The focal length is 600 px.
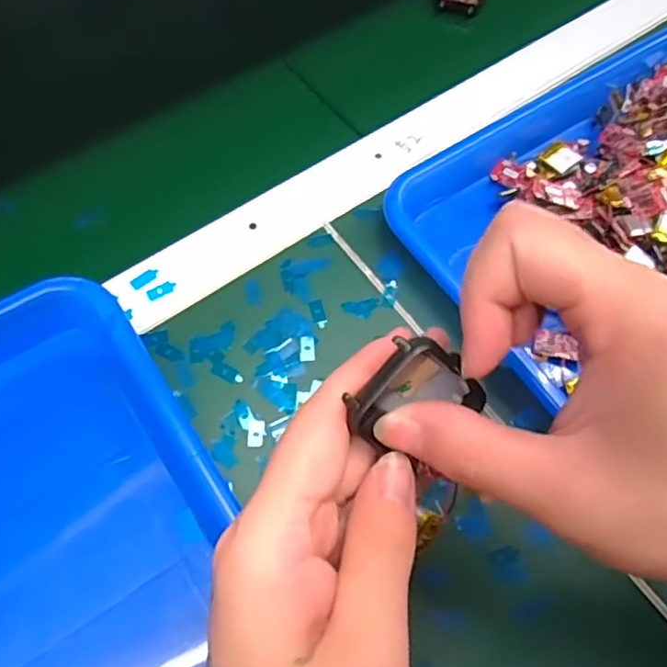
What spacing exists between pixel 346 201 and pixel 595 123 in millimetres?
185

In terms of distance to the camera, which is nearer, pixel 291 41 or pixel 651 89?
pixel 651 89

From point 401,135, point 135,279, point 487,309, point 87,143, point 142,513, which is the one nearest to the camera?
point 487,309

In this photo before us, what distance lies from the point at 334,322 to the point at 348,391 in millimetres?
164

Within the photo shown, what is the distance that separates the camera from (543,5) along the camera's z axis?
1.22 meters

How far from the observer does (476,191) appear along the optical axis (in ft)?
1.26

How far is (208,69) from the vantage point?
1.14m

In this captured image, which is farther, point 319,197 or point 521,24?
point 521,24

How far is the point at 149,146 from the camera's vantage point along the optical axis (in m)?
1.09

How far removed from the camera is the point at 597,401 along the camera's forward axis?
162 mm

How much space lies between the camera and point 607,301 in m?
0.15

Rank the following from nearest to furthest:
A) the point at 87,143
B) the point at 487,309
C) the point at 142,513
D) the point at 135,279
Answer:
the point at 487,309 → the point at 142,513 → the point at 135,279 → the point at 87,143

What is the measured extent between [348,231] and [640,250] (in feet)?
0.56

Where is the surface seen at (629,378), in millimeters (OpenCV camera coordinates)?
(76, 11, 154)

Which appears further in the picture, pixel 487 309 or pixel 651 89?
pixel 651 89

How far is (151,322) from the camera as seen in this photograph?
33.7 centimetres

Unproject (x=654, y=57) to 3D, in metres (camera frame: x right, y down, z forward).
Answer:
(0.234, -0.201, 0.431)

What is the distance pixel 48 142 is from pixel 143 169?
155 mm

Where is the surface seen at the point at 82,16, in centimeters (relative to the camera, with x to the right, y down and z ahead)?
(-40.2, -50.8, 95.8)

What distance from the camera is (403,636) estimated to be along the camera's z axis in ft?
0.55

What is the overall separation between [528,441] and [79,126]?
1.06m

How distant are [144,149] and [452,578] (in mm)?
1000

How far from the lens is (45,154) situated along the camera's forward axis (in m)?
1.01
